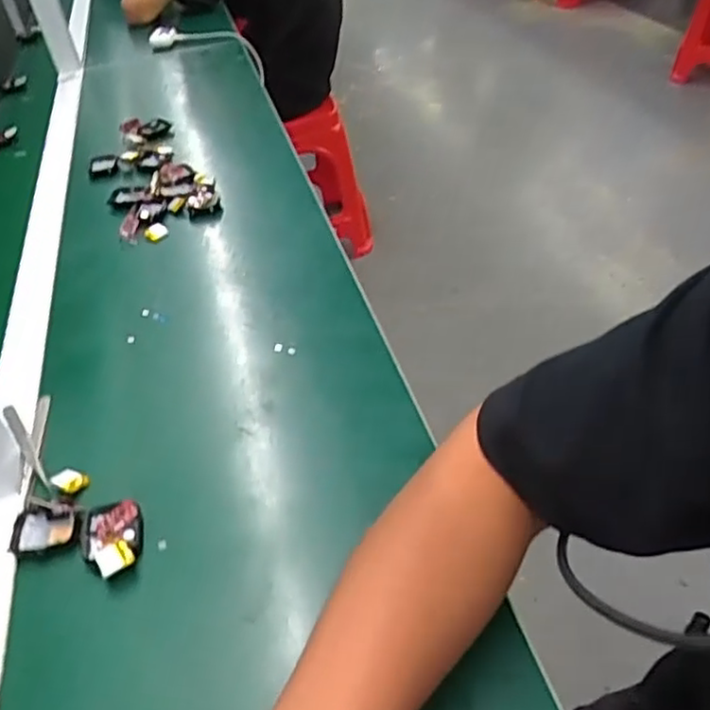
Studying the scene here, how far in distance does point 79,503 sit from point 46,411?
0.349 ft

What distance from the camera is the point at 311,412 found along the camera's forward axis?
525mm

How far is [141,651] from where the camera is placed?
39.4 cm

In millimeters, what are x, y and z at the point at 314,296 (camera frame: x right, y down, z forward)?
(-39, -56, 638)

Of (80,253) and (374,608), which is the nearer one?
(374,608)

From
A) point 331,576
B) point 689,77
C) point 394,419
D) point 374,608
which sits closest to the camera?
point 374,608

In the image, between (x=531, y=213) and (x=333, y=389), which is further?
(x=531, y=213)

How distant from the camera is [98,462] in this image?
0.50 m

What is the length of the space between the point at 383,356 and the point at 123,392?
21.7 centimetres

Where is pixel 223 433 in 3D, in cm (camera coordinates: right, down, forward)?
(-10.2, 6.1, 52.2)

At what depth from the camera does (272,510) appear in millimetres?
460

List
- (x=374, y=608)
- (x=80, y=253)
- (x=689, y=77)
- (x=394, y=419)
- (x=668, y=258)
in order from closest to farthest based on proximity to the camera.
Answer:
(x=374, y=608) → (x=394, y=419) → (x=80, y=253) → (x=668, y=258) → (x=689, y=77)

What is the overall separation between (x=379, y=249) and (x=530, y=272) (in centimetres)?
41.9

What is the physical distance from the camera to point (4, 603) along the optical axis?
16.43 inches

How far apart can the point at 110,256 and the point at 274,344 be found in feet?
0.87

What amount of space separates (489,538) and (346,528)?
13.0 centimetres

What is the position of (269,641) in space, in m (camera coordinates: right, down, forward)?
(-0.051, 0.171, 0.400)

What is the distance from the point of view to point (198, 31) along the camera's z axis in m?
1.19

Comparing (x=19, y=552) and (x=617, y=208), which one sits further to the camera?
(x=617, y=208)

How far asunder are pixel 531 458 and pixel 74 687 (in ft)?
0.94

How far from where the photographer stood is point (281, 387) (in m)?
0.55

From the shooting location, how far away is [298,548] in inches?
17.25

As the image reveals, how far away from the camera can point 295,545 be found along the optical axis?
1.444 ft
